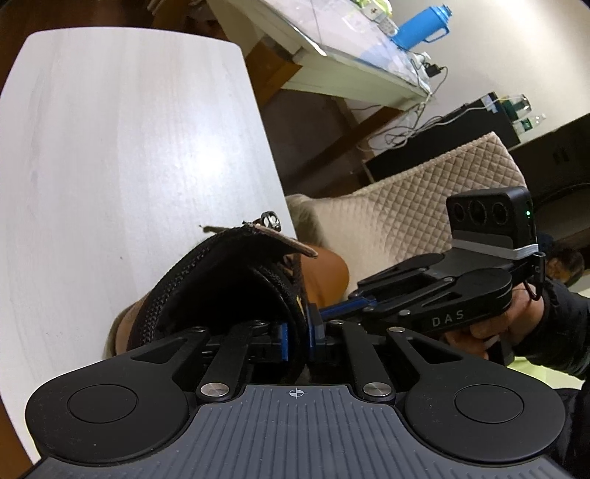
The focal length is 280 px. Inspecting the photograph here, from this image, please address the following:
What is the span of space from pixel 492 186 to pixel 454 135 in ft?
1.852

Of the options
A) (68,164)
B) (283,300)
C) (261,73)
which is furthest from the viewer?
(261,73)

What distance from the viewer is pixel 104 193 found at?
0.228 m

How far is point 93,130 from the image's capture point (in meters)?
0.230

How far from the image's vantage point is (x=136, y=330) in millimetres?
96

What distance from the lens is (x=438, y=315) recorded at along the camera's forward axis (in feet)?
0.493

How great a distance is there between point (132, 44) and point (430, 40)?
1.297 metres

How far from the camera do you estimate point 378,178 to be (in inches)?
58.92

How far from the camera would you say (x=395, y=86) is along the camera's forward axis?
2.486 feet

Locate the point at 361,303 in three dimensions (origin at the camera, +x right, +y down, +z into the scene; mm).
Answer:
(46, 41, 186)

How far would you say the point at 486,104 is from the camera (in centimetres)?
96.6

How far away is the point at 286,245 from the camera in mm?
120

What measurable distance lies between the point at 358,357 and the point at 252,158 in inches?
12.92

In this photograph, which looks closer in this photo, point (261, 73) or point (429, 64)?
point (261, 73)

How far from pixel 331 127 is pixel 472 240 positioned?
1660mm

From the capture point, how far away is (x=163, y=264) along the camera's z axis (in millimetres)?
251

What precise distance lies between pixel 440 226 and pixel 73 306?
0.955 m

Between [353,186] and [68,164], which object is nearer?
[68,164]

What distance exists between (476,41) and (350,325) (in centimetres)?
174.6

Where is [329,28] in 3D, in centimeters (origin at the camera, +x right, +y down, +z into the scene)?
(8.1, -50.6, 50.3)

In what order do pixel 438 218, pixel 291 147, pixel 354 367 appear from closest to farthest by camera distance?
pixel 354 367
pixel 438 218
pixel 291 147

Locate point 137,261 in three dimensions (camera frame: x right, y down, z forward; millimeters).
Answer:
(-151, 17, 235)

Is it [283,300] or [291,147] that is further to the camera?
[291,147]
